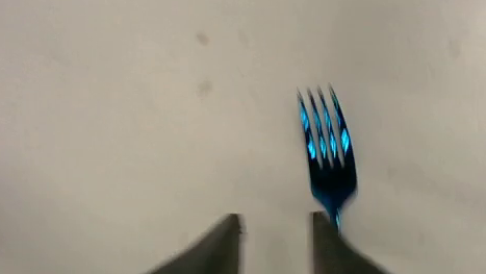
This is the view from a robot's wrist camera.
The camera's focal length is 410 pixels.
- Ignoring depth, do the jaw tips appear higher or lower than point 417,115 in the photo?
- lower
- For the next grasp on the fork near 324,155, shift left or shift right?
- right
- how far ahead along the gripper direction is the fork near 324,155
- 56 millimetres
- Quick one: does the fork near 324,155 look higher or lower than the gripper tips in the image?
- higher
